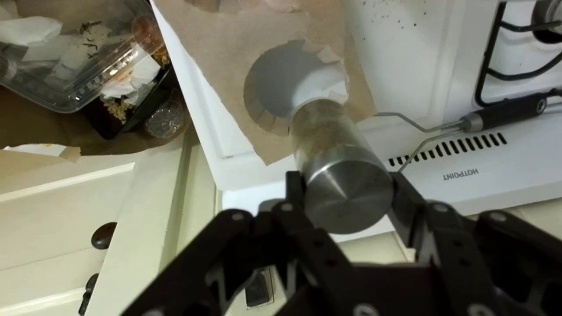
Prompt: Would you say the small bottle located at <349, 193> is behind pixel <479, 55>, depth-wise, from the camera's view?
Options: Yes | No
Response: No

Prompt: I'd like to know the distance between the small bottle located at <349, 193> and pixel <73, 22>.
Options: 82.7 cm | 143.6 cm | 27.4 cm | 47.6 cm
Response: 47.6 cm

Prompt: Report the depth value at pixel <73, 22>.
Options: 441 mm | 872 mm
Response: 441 mm

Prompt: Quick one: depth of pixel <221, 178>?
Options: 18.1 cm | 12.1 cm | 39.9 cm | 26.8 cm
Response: 39.9 cm

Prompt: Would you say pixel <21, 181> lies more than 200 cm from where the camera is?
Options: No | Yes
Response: No

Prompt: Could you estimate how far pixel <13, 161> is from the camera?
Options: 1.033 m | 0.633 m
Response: 1.033 m

